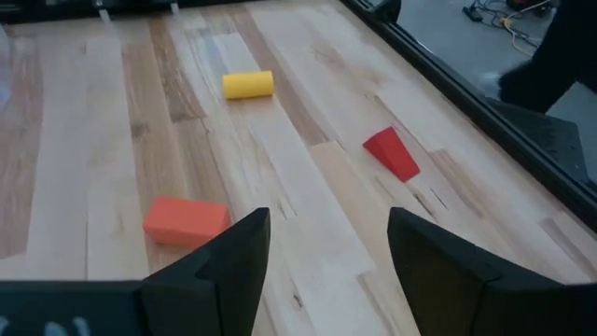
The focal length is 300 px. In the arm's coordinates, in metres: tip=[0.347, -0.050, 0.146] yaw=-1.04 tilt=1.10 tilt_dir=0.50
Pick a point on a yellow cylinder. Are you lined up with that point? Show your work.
Yellow cylinder: pixel (252, 84)
Spot straight below the gripper: below the picture
Gap right in the picture ~ -0.066 m
Gap up in the picture ~ 0.267 m
Picture right, in the arm's axes = (cos(yaw), sin(yaw)) = (cos(-1.04), sin(-1.04)) = (0.506, -0.862)
Picture up, in the arm's axes = (-sin(yaw), cos(yaw)) = (0.862, 0.506)
Move = gap right * picture right + gap up * picture up = -0.066 * (0.506, -0.862) + 0.267 * (0.862, 0.506) = (0.197, 0.192) m
Goal = tip + move = (0.347, -0.050) + (0.197, 0.192) = (0.544, 0.142) m
Distance to move = sqrt(0.197**2 + 0.192**2) = 0.275 m
Lined up (within 0.02 m)? 0.275 >= 0.02, so no
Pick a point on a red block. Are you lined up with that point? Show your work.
Red block: pixel (384, 145)
Spot straight below the gripper: below the picture
Gap right in the picture ~ 0.085 m
Gap up in the picture ~ 0.181 m
Picture right, in the arm's axes = (cos(yaw), sin(yaw)) = (cos(-1.04), sin(-1.04)) = (0.506, -0.862)
Picture up, in the arm's axes = (-sin(yaw), cos(yaw)) = (0.862, 0.506)
Move = gap right * picture right + gap up * picture up = 0.085 * (0.506, -0.862) + 0.181 * (0.862, 0.506) = (0.199, 0.018) m
Goal = tip + move = (0.347, -0.050) + (0.199, 0.018) = (0.546, -0.032) m
Distance to move = sqrt(0.199**2 + 0.018**2) = 0.200 m
Lined up (within 0.02 m)? 0.200 >= 0.02, so no
